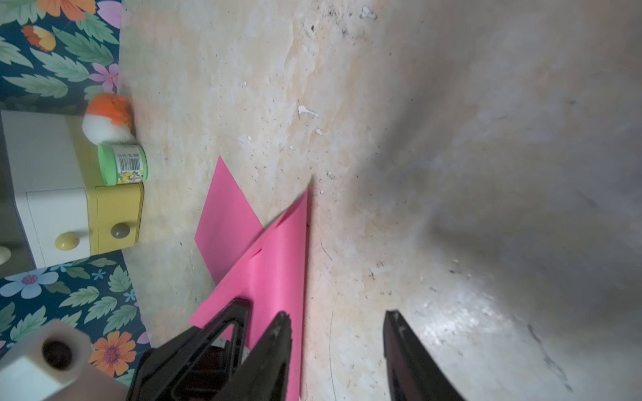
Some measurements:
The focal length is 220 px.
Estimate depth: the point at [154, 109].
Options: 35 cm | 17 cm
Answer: 35 cm
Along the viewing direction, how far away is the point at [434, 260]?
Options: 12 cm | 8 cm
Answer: 12 cm
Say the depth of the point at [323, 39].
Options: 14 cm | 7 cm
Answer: 14 cm
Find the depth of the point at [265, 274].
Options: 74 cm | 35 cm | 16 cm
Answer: 16 cm
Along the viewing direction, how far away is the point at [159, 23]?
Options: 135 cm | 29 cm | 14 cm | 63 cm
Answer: 29 cm
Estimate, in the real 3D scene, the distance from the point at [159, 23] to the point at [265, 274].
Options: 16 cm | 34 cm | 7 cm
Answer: 34 cm
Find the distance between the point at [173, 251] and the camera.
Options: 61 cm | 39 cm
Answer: 39 cm
